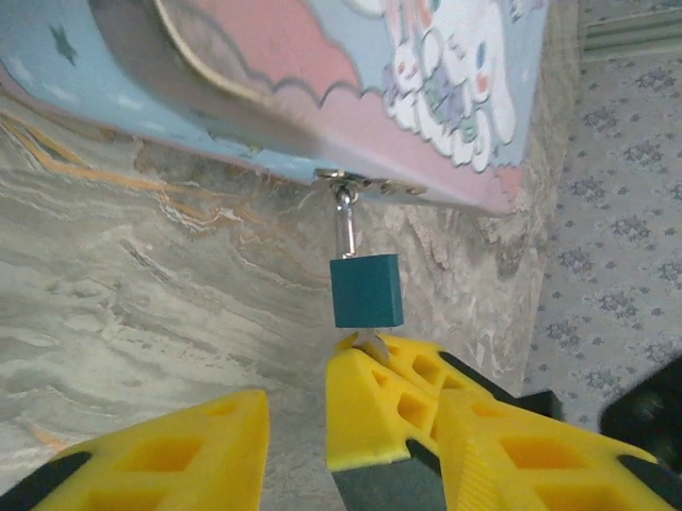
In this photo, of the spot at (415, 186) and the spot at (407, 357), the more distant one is the spot at (407, 357).
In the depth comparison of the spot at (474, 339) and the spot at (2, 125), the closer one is the spot at (2, 125).
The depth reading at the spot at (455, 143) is 12.5 centimetres.
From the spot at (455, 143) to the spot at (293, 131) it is 6.6 centimetres.
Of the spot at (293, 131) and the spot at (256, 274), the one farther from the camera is the spot at (256, 274).
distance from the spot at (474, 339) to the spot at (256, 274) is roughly 29.0 centimetres
